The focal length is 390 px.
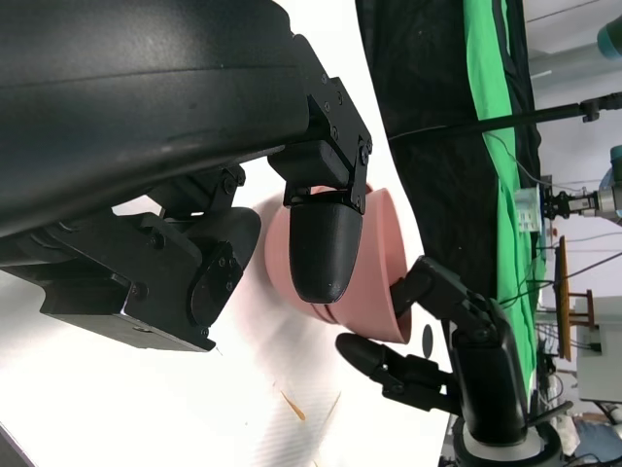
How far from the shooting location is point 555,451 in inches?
9.94

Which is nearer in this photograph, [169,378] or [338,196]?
[338,196]

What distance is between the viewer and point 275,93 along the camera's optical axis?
87 millimetres

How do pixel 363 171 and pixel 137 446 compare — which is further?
pixel 137 446

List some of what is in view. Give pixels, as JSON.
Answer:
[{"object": "bowls", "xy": [381, 264]}]

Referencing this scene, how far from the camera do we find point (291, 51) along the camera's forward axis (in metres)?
0.094

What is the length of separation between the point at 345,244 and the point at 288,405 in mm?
264

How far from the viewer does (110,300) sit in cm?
8.1

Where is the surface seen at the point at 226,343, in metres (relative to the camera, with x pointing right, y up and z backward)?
(-0.067, -0.083, -0.291)

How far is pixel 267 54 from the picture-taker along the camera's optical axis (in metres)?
0.085

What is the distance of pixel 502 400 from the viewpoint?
24.7 cm

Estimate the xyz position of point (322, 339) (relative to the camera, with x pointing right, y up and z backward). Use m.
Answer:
(0.006, -0.110, -0.400)

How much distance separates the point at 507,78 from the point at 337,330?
0.823 metres

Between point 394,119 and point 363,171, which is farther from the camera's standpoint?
point 394,119

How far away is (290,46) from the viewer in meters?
0.094

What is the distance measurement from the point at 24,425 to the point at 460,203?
870 millimetres

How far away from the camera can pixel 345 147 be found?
125mm
